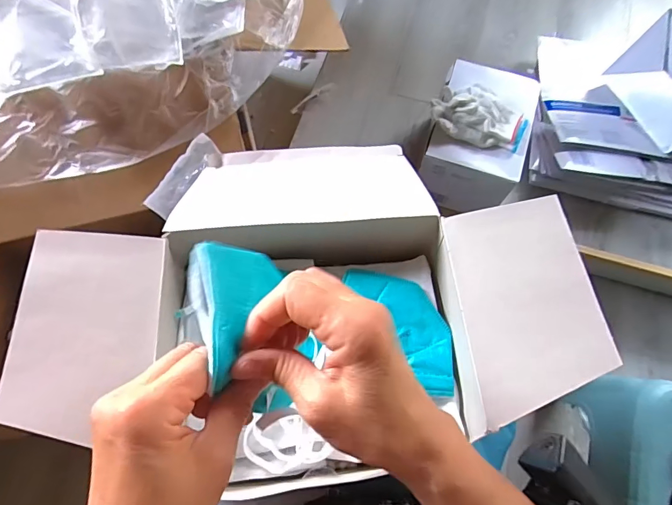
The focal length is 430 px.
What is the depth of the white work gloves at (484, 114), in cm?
86.3
